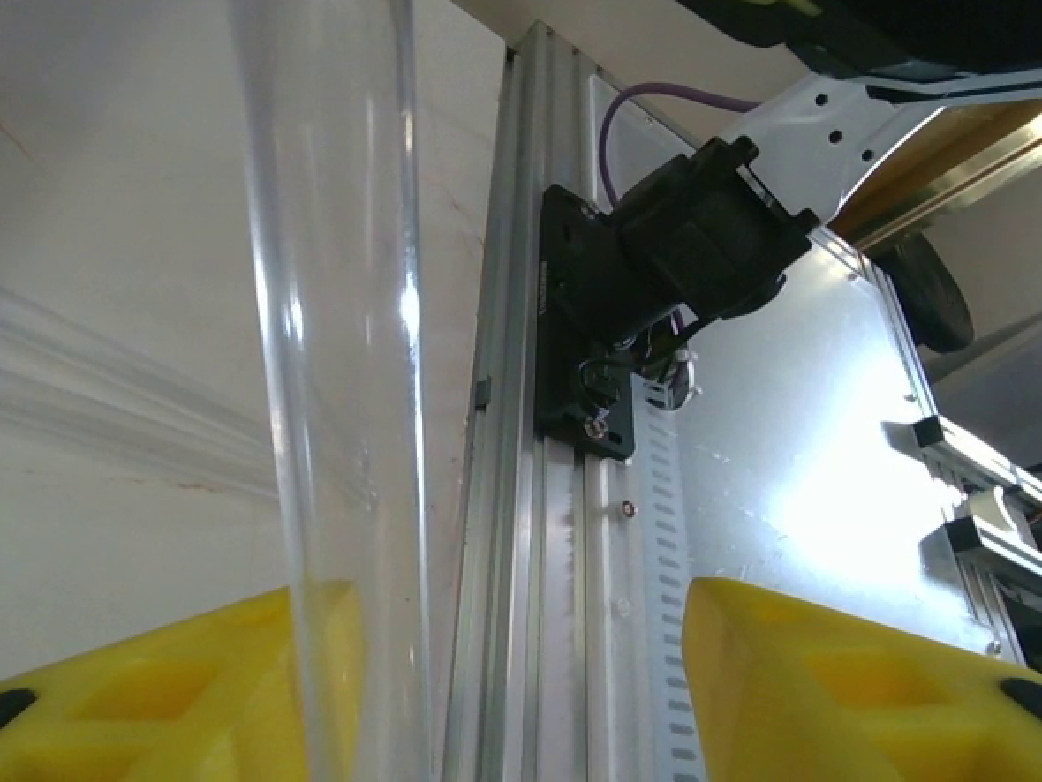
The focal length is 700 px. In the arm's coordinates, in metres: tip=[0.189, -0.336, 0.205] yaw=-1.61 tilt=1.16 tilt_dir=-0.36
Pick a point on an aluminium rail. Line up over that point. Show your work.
Aluminium rail: pixel (546, 518)
Spot straight below the gripper: (171, 744)
Error right in the image: about 0.160 m
Error up in the image: about 0.113 m
Image right, in the arm's axes = (cos(yaw), sin(yaw)) = (cos(-1.61), sin(-1.61)) = (-0.039, -0.999)
Image up, in the arm's axes = (-sin(yaw), cos(yaw)) = (0.999, -0.039)
Move = error right * image right + error up * image up = 0.160 * (-0.039, -0.999) + 0.113 * (0.999, -0.039) = (0.107, -0.164) m
Goal = tip + move = (0.189, -0.336) + (0.107, -0.164) = (0.296, -0.500) m
Length of the move = sqrt(0.107^2 + (-0.164)^2) = 0.196 m
Lined up already (within 0.02 m)? 0.196 >= 0.02, so no
